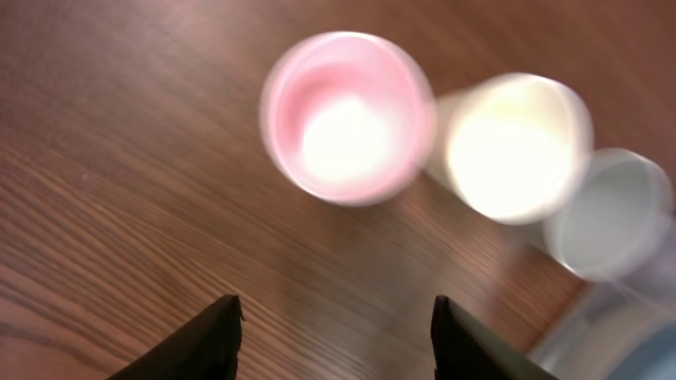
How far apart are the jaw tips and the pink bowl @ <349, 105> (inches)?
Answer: 6.6 inches
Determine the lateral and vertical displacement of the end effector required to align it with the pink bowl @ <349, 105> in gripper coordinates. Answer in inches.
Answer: right: 0.3 inches, up: 0.9 inches
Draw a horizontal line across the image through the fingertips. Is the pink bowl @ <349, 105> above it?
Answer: yes
